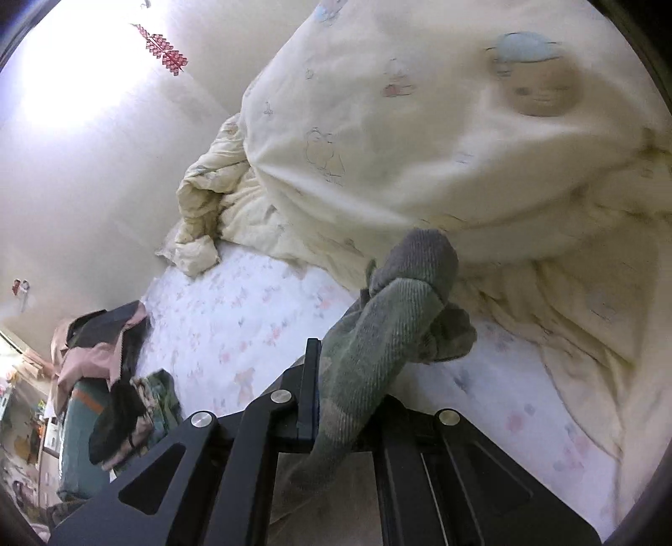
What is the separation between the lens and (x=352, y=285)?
13.38 inches

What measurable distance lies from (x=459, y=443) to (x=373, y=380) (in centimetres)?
3.2

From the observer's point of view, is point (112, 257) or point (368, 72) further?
point (112, 257)

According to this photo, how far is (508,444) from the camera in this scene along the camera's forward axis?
0.138 metres

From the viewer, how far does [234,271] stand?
0.632m

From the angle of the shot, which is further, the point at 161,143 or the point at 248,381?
the point at 161,143

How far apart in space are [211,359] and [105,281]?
131.4 cm

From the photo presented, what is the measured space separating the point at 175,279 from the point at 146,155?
32.49 inches

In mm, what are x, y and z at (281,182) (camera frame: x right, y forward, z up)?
(-47, 253, 102)

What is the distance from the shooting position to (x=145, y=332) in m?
0.895

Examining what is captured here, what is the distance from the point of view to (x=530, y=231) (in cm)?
13.1

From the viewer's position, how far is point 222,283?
25.01 inches

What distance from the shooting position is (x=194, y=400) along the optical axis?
41.4cm

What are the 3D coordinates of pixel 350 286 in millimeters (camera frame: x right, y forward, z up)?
(32, 345, -9)

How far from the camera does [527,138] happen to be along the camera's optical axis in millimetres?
82

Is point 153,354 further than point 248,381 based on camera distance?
Yes

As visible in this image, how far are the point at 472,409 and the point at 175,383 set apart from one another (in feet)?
1.926

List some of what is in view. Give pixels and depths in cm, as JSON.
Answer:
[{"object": "sheet", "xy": [234, 319], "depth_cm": 49.0}, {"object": "cream quilt", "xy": [420, 125], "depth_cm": 12.7}]
